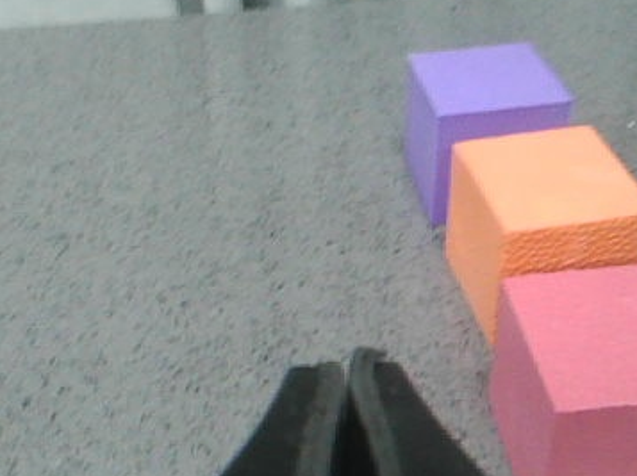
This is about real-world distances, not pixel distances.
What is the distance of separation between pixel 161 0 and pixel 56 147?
0.18m

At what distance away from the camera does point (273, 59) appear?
1.839ft

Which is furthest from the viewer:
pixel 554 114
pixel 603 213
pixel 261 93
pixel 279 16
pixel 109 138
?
pixel 279 16

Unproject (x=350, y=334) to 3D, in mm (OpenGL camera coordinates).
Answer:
(13, -39, -357)

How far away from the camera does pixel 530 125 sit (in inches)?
15.19

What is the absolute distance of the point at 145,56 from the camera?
57.3 cm

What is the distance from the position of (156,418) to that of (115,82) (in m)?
0.28

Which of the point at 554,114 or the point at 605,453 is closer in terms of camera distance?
the point at 605,453

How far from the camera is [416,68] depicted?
1.355 ft

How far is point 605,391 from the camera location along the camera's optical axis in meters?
0.25

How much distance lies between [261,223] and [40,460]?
153 millimetres

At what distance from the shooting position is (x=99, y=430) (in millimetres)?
323

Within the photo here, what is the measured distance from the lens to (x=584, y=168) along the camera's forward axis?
336mm

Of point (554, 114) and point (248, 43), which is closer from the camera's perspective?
point (554, 114)

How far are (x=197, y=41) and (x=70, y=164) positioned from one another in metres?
0.16

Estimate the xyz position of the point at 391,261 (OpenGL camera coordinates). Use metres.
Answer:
(0.033, -0.010, -0.394)

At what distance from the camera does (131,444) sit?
0.32 m

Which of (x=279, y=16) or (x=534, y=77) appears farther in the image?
(x=279, y=16)

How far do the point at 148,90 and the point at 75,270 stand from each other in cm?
17.2

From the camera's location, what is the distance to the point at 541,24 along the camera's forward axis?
1.924 feet

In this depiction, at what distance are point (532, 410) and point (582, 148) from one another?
126 millimetres

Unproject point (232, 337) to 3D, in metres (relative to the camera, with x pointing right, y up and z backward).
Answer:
(-0.035, -0.041, -0.359)

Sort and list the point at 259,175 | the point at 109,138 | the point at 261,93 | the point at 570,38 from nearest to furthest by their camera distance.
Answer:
the point at 259,175 → the point at 109,138 → the point at 261,93 → the point at 570,38
